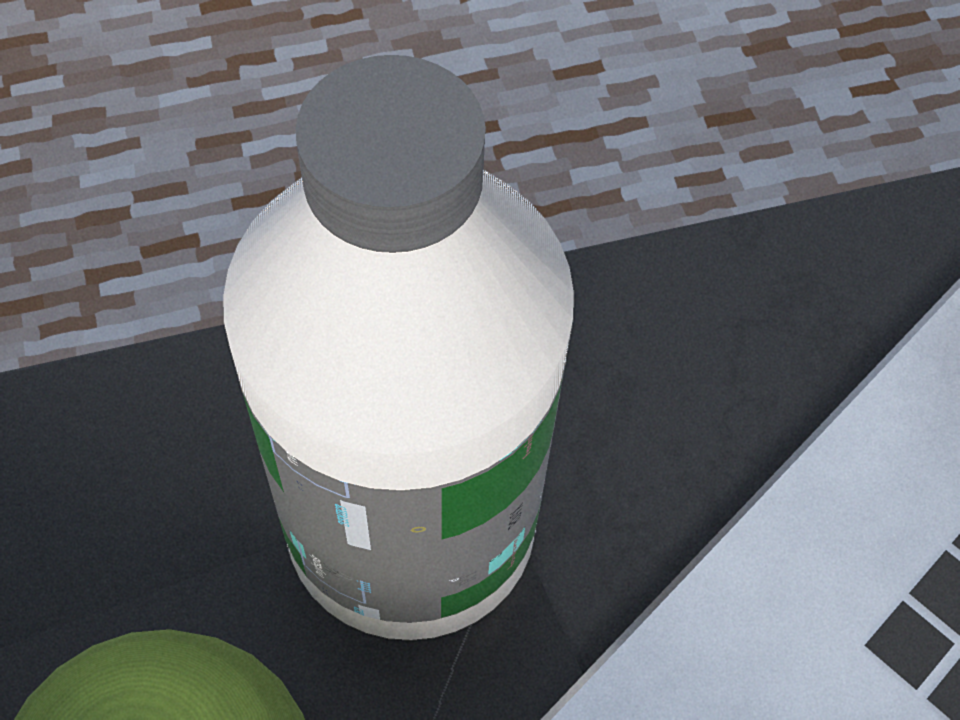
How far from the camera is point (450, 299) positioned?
0.229m

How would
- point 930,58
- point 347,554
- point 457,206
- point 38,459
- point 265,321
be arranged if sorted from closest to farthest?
point 457,206
point 265,321
point 347,554
point 38,459
point 930,58

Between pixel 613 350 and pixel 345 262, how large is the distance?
0.175 m

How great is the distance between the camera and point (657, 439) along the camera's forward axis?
1.230 ft

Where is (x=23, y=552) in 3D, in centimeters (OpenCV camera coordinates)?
(-12.1, 5.1, 35.5)

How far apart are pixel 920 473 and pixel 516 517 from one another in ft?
0.405

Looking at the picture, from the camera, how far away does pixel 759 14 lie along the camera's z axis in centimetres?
129.5

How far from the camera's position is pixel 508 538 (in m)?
0.308

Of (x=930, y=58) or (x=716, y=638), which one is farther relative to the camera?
(x=930, y=58)

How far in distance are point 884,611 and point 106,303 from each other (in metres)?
0.896

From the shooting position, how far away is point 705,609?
339 mm

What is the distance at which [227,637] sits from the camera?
34.4 centimetres

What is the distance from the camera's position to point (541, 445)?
27.9 cm

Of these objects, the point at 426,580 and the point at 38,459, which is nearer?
the point at 426,580

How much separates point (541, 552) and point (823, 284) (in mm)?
121

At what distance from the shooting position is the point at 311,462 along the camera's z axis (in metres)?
0.256

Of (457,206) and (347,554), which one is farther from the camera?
(347,554)

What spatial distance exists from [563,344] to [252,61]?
1.061 meters

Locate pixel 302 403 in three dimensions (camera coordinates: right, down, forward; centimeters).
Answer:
(-3.2, 0.8, 24.1)

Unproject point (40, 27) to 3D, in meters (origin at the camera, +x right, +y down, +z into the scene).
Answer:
(-0.413, -0.313, 1.264)

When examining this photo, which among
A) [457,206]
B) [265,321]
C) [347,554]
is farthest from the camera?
[347,554]

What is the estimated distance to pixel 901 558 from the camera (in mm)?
347
